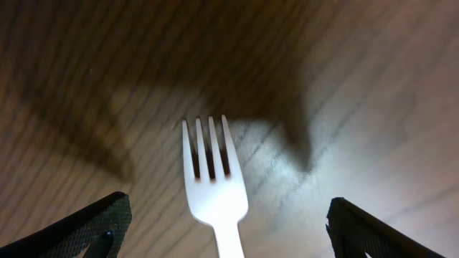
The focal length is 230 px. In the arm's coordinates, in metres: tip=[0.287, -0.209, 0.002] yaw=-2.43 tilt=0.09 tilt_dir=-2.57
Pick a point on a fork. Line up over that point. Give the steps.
Fork: pixel (216, 196)
Where the gripper would land: (225, 197)
Gap right in the image ≈ -0.004 m
Gap up in the image ≈ 0.001 m
Image right, in the arm's axes = (cos(yaw), sin(yaw)) = (cos(-2.43), sin(-2.43)) = (-0.757, -0.653)
Image up, in the arm's axes = (-sin(yaw), cos(yaw)) = (0.653, -0.757)
Move = gap right · image right + gap up · image up = -0.004 · (-0.757, -0.653) + 0.001 · (0.653, -0.757) = (0.004, 0.002) m
Target = tip + move = (0.287, -0.209) + (0.004, 0.002) = (0.291, -0.207) m
Length of the move = √(0.004² + 0.002²) = 0.004 m
Lined up already (within 0.02 m)? 0.004 < 0.02, so yes
